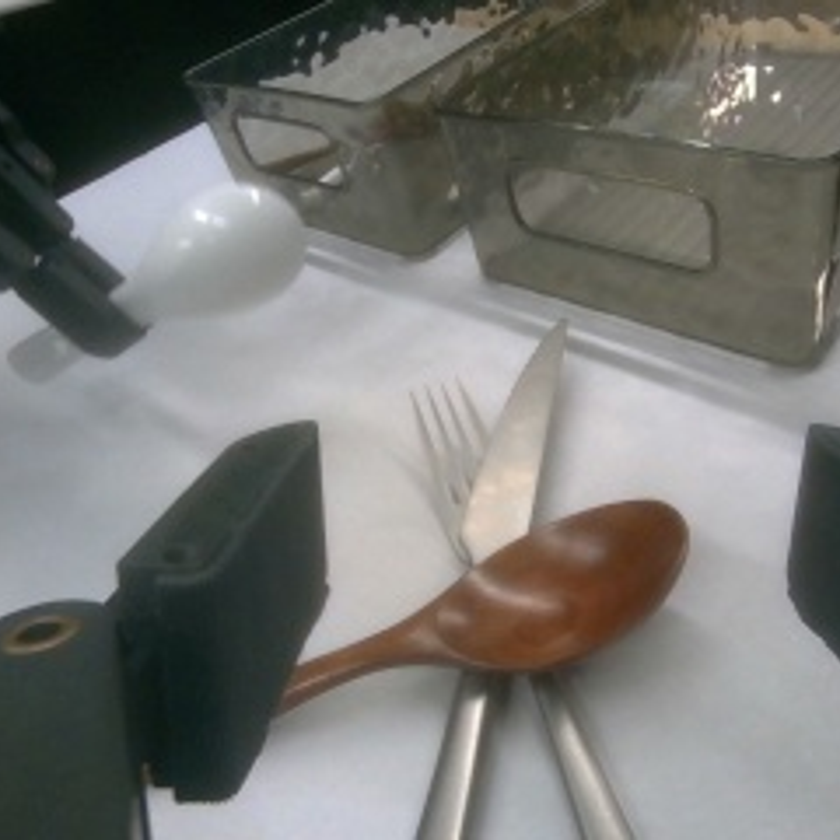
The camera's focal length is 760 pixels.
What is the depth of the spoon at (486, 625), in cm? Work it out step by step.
Real span ≈ 2.6 cm
Edges: (462, 577), (509, 671)
Span in the image = √((509 − 462)² + (671 − 577)²) = 105 px
Distance = focal length × real span ÷ span in the image = 760 × 2.6 ÷ 105 = 18.8 cm
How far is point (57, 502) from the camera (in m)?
0.29
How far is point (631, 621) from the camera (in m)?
0.18
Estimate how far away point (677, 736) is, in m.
0.18
